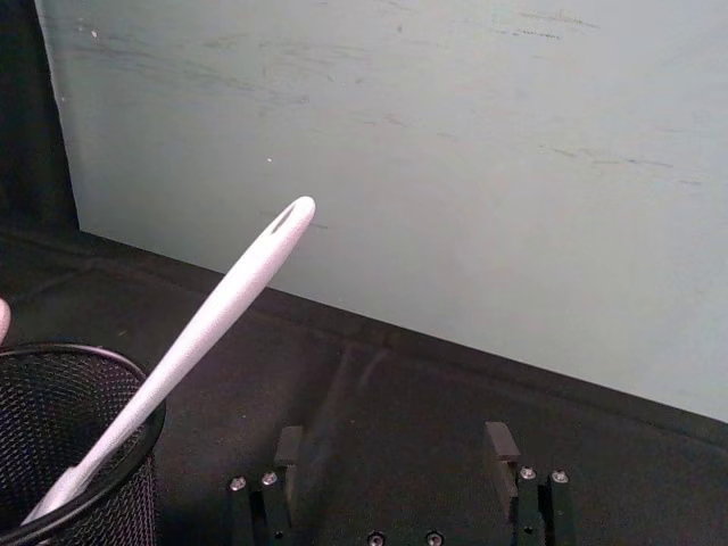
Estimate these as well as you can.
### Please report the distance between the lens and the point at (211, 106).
709 millimetres

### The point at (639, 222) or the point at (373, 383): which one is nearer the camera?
the point at (373, 383)

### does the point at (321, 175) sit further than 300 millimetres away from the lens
yep

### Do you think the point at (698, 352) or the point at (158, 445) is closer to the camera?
the point at (158, 445)

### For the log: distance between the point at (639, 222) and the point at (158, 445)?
618 millimetres

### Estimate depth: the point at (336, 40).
615 millimetres

